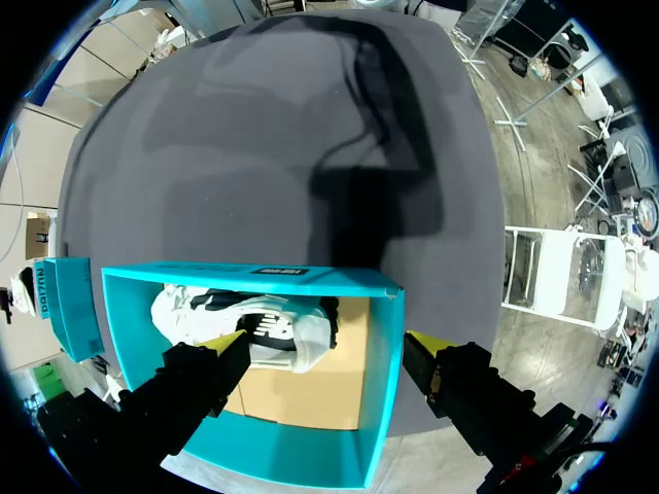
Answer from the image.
(1) how far apart pixel (165, 144) and the white shoe near (252, 327)
In cm, please. Round it. Say it as you would aloud.
Solution: Forty centimetres
(2) If I'm looking through this camera, how far away is pixel (223, 280) in cm? Round it. Say it as you would aloud.
Solution: Sixteen centimetres
(3) Depth to pixel (182, 239), please. In cm, please. Round it. Say it as you would aloud.
Solution: Thirty-one centimetres
(4) Tell me how far into the scene the white shoe near (252, 327) sits, measured from the camera. In cm, please. Round it. Say it as you would aloud.
Solution: Twenty-five centimetres
